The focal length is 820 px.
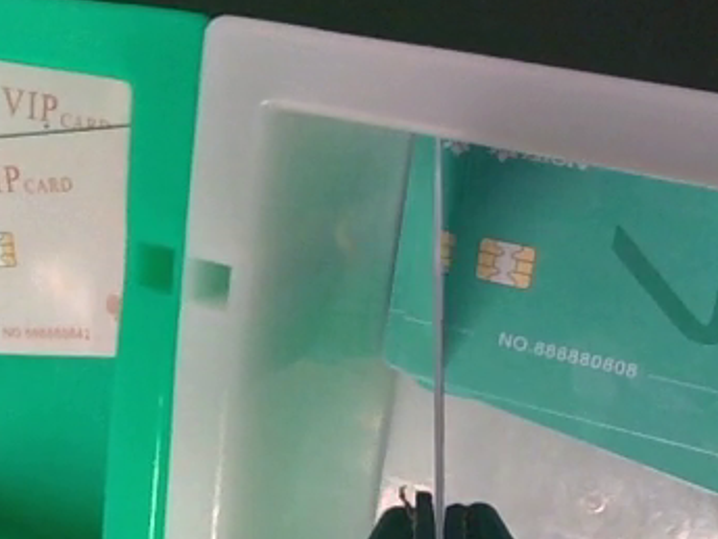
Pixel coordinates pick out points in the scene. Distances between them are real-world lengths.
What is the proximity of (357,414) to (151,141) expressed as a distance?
7.8 centimetres

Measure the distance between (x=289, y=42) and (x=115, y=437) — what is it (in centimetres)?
6.4

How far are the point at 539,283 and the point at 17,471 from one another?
0.164 meters

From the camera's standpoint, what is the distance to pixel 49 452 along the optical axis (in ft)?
0.760

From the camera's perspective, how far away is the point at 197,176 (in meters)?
0.110

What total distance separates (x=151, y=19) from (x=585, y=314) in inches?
3.68

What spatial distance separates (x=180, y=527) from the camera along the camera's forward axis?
12.3 cm

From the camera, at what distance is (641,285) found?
0.149 meters

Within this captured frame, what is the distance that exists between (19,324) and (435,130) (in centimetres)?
15.0

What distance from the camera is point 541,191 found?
0.502 ft

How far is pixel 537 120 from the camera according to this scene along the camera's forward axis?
0.093 meters

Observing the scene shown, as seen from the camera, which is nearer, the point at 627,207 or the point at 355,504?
the point at 627,207

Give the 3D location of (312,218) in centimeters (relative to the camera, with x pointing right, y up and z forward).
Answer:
(-0.7, 0.8, 12.3)

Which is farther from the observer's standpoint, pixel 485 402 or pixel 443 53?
pixel 485 402

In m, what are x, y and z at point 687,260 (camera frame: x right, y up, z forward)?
(0.060, 0.002, 0.146)

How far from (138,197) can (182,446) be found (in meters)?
0.036

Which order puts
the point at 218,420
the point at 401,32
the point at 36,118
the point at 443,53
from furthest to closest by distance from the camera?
the point at 36,118 > the point at 401,32 > the point at 218,420 > the point at 443,53

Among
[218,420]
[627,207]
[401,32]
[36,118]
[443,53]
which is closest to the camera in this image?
[443,53]

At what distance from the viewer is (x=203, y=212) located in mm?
111

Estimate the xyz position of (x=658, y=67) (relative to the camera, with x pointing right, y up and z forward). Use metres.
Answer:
(0.060, 0.040, 0.158)

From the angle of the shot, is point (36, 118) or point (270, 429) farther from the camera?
point (36, 118)

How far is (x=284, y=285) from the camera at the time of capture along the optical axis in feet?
0.391

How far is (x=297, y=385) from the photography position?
13.2cm
